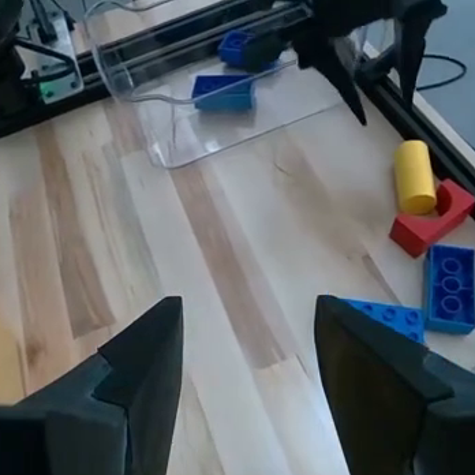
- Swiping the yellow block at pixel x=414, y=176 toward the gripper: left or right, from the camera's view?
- left
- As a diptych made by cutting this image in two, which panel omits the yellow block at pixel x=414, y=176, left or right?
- left
